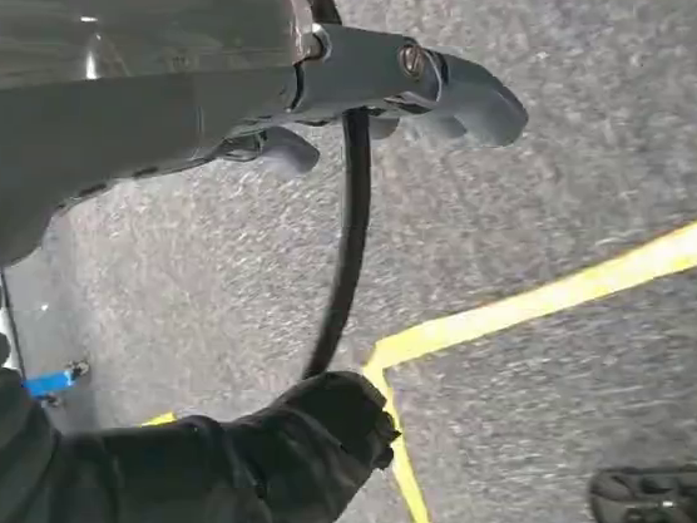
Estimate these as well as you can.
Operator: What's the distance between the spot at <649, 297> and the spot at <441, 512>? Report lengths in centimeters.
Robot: 47.7
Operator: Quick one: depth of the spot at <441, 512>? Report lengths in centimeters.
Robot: 83.2
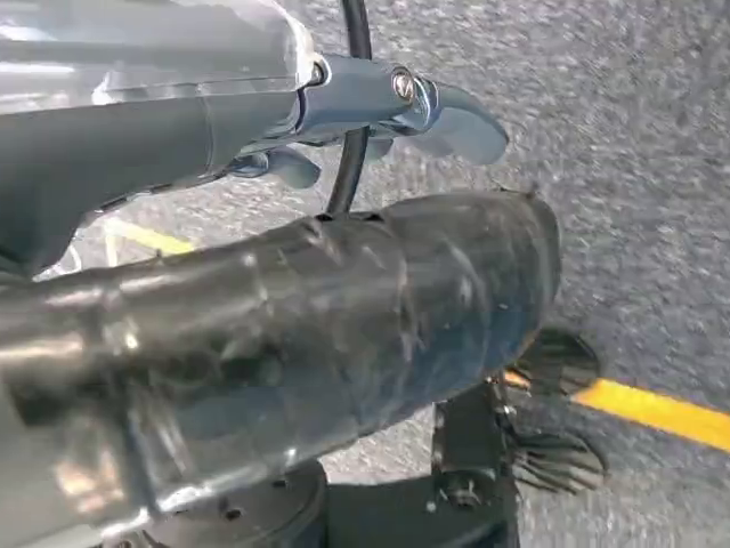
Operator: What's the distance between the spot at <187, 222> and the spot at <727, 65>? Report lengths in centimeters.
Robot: 104.3
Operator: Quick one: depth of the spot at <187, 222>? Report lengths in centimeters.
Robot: 116.3
